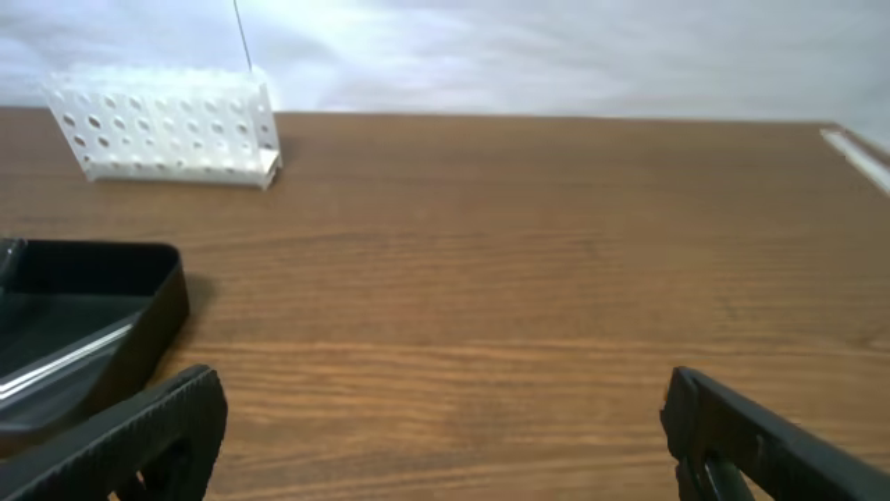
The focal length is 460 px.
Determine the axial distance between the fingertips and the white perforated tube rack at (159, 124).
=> 12.5 in
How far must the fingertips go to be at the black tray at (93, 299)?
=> 12.7 in
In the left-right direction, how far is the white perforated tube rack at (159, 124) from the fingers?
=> 10.9 in left
